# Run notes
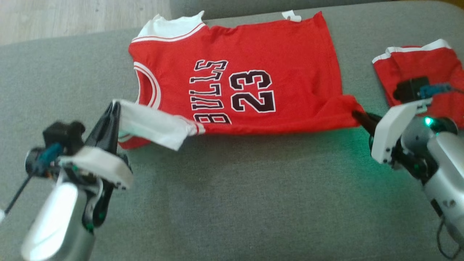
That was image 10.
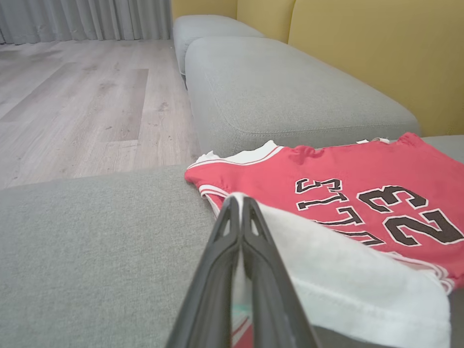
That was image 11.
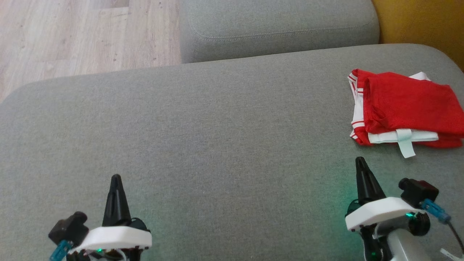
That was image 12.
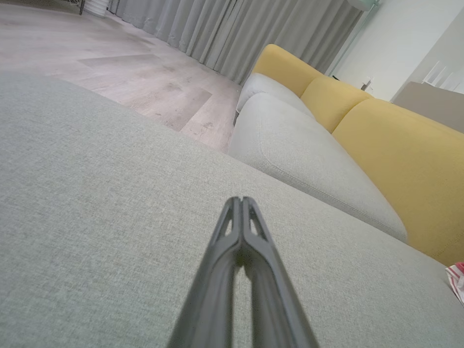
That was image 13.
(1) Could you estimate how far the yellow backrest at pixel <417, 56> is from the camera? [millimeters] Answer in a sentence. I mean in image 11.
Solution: It's roughly 668 mm from the lens.
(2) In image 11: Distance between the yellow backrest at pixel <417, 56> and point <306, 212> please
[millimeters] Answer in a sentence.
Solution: The distance is about 717 mm.
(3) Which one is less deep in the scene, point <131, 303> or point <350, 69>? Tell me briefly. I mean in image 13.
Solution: point <131, 303>
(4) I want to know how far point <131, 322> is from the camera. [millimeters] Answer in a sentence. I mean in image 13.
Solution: The depth is 138 mm.
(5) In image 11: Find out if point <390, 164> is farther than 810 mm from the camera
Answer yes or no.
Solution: No
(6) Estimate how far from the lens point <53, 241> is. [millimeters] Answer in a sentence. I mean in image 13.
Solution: The depth is 156 mm.
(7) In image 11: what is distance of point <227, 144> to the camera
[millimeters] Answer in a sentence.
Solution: Point <227, 144> sits about 549 mm away.
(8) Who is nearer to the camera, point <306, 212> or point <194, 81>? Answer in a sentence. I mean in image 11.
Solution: Point <306, 212> is nearer.
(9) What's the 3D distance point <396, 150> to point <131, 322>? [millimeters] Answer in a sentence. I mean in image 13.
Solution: It's about 1152 mm.
